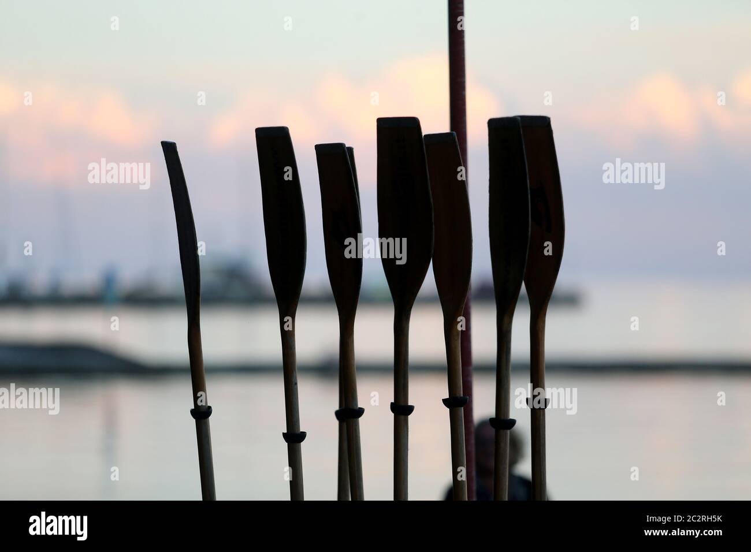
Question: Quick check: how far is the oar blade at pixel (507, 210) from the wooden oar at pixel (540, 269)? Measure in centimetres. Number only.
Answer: 20

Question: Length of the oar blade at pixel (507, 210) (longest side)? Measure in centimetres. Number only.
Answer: 55

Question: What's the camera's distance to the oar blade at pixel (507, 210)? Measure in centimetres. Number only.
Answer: 324

